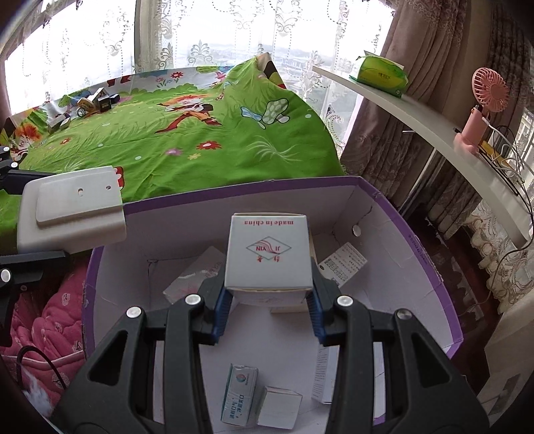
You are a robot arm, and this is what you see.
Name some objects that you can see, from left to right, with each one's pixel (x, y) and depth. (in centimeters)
1. large white purple box: [166, 235]; 21.5 cm
2. green cartoon blanket: [169, 132]; 30.1 cm
3. green tissue pack: [381, 73]; 36.9 cm

